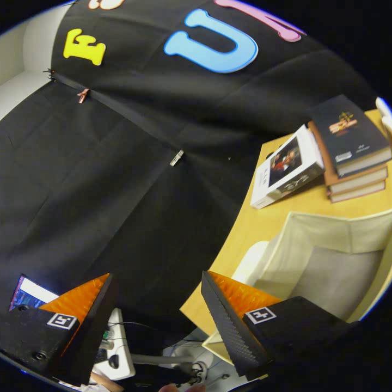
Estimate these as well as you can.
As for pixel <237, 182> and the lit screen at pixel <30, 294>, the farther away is pixel <237, 182>.
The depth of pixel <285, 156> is 47.8 centimetres.
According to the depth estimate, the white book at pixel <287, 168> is 44.2 centimetres from the camera.
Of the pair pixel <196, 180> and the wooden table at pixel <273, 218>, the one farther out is pixel <196, 180>.
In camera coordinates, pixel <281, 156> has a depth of 51.2 centimetres.
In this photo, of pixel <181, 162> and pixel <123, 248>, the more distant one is pixel <181, 162>.
